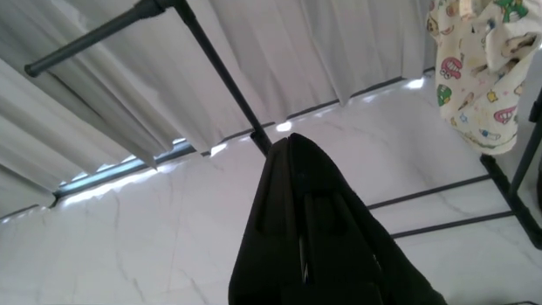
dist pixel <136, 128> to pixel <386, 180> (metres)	1.46
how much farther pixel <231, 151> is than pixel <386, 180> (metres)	0.49
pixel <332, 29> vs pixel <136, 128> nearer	pixel <332, 29>
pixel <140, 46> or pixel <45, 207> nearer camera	pixel <140, 46>
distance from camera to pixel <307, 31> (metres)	1.42
